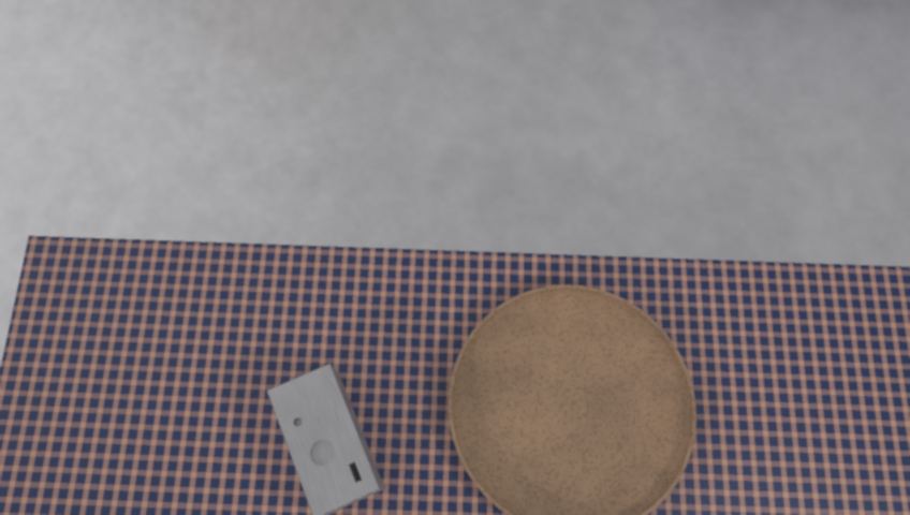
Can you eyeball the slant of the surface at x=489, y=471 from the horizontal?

21 deg.

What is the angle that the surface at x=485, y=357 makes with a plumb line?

73 deg.

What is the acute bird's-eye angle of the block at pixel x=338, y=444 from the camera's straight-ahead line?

26 deg.

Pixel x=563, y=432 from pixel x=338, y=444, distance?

8 in.

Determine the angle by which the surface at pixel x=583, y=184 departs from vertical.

90 deg.

